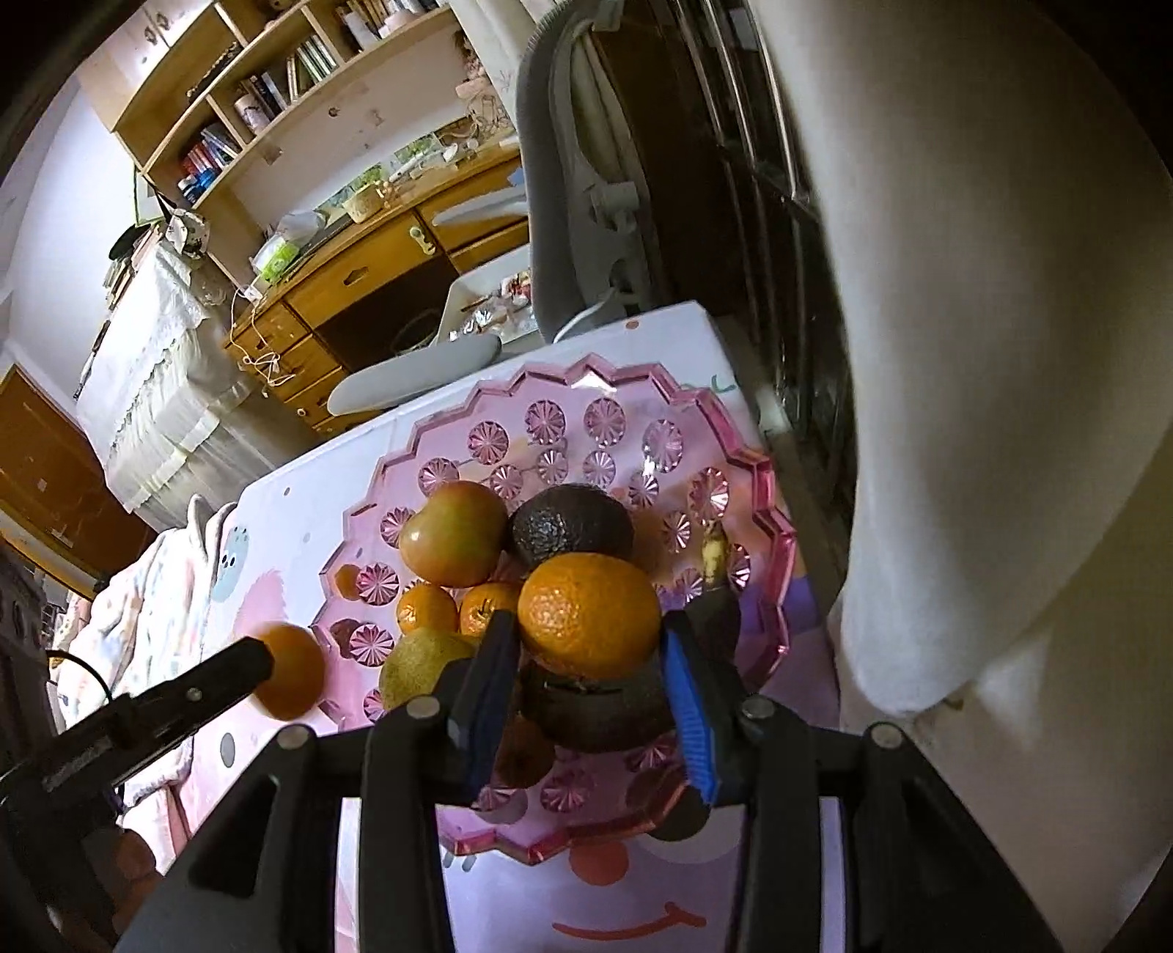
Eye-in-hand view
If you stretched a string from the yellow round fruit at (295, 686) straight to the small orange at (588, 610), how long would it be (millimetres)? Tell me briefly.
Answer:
~130mm
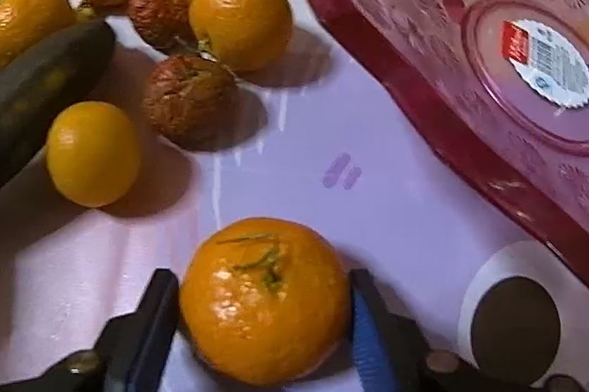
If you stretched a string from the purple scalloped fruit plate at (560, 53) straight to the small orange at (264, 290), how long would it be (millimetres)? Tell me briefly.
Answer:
~190mm
